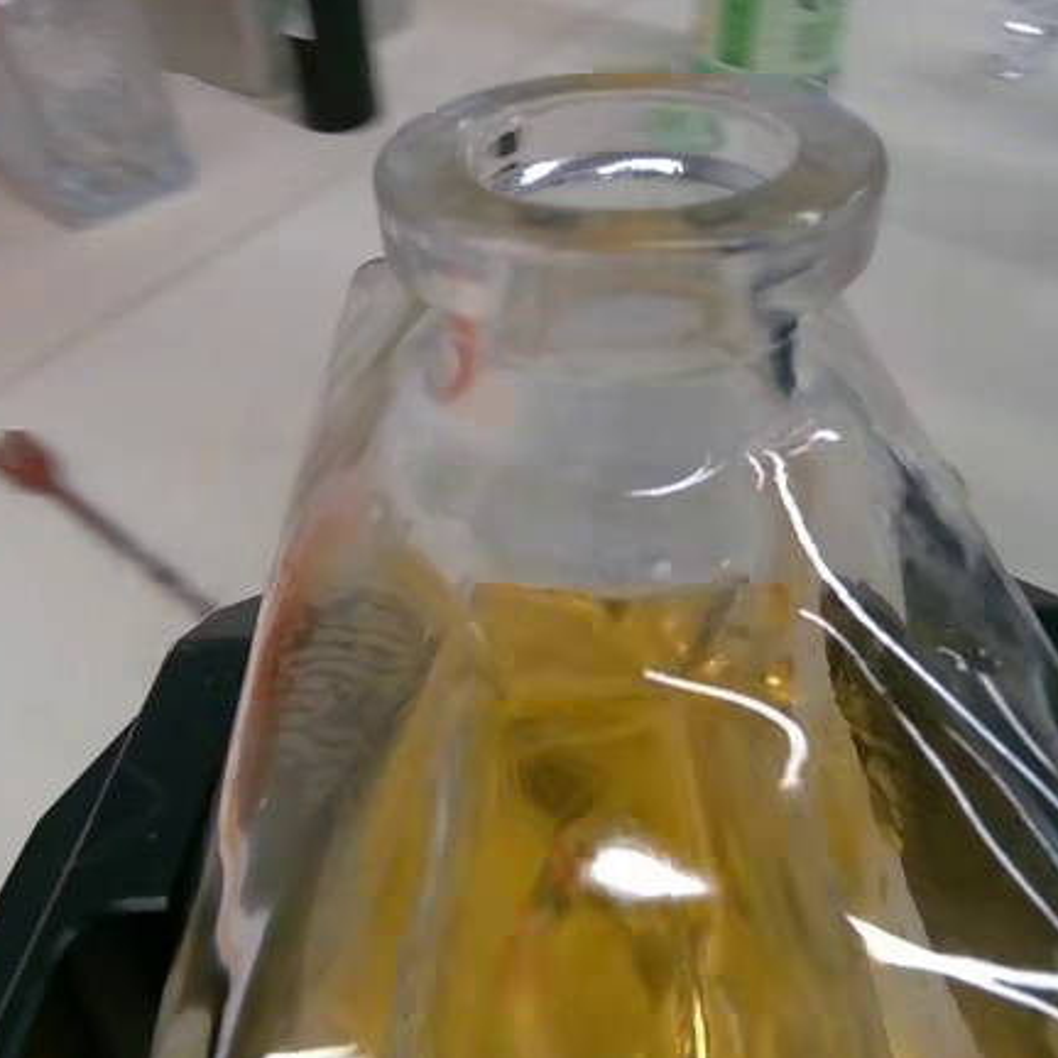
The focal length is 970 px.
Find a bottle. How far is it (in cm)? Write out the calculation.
Position in the image: (331, 8)
Edges: (279, 28), (364, 17)
Span in the image = √((364 - 279)² + (28 - 17)²) = 86 px
Actual span ≈ 3.4 cm
Distance = focal length · actual span / span in the image = 970 · 3.4 / 86 = 38.3 cm
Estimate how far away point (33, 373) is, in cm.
31.2
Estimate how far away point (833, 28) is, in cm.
38.7
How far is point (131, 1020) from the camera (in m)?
0.056
